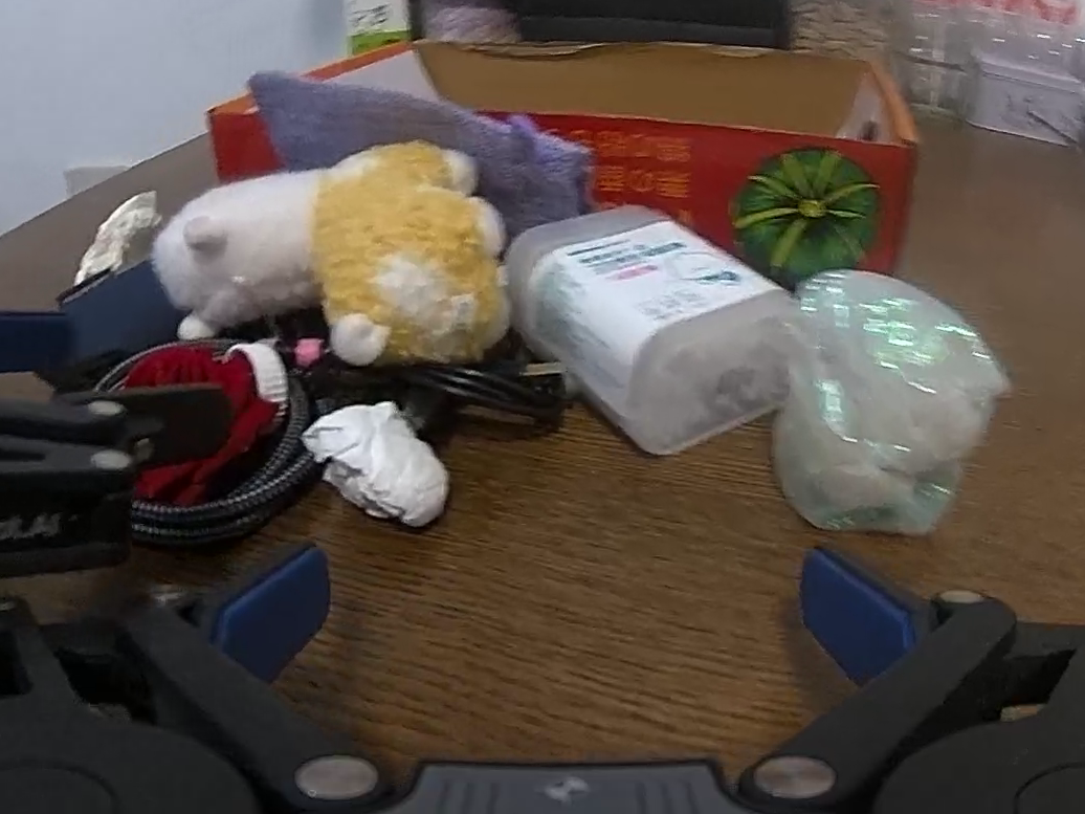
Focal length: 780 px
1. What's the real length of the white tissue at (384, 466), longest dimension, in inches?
1.5 inches.
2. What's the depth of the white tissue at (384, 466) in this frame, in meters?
0.193 meters.
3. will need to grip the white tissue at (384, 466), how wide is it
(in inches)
1.0 inches.
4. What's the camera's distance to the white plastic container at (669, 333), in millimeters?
212 millimeters.
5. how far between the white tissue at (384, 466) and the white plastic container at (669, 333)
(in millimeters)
84 millimeters.
